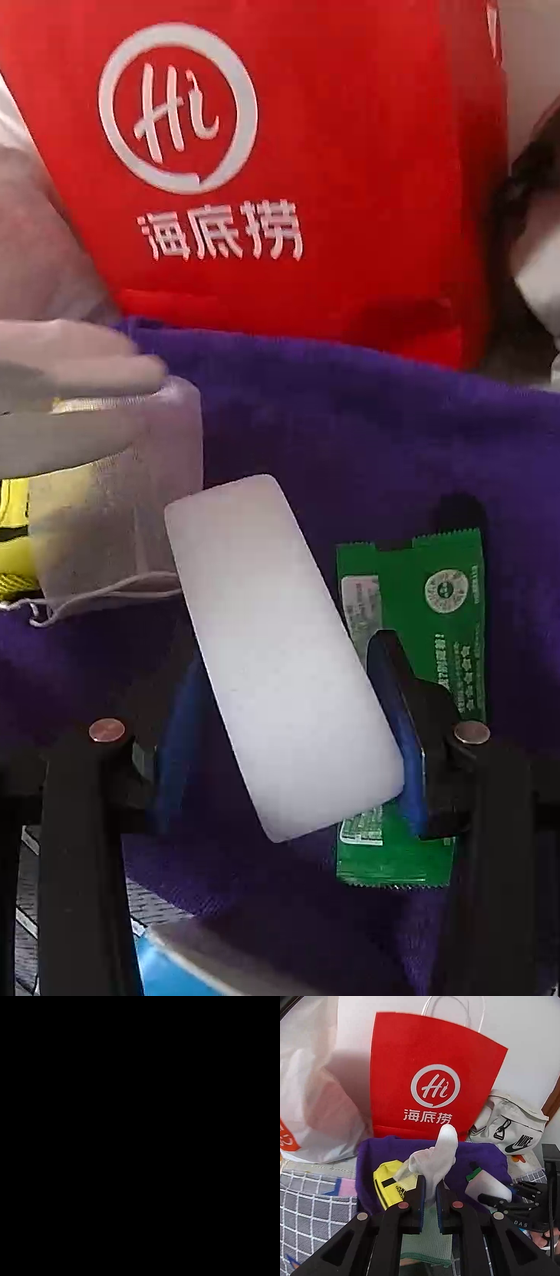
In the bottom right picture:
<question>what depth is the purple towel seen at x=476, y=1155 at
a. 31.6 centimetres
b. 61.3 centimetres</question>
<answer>a</answer>
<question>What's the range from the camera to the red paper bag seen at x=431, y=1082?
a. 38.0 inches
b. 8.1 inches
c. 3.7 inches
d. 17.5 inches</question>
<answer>b</answer>
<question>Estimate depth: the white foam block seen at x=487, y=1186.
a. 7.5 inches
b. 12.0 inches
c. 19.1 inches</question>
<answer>a</answer>
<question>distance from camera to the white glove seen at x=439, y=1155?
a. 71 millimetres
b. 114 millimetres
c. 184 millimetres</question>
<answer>b</answer>
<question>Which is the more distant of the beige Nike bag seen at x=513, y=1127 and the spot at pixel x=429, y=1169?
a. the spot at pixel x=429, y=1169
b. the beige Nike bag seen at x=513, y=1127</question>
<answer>b</answer>
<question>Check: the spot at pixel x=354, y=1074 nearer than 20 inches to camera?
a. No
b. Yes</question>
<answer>b</answer>
